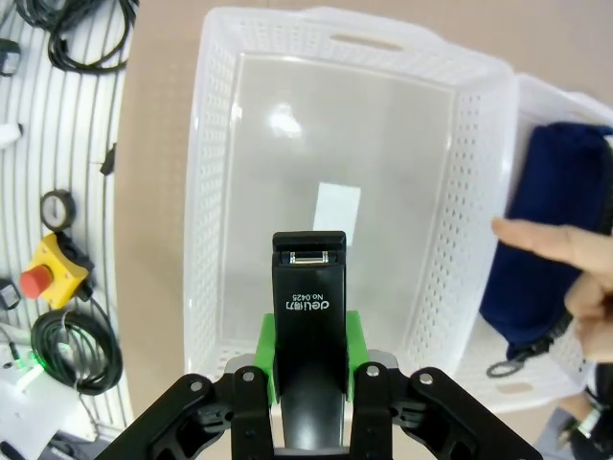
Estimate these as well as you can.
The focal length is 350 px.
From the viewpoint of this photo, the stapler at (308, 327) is 12 cm away.
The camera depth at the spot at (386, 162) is 28 cm.
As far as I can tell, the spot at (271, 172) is 28 cm from the camera.
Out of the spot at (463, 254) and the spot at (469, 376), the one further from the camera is the spot at (469, 376).
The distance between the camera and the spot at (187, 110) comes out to 27 cm.
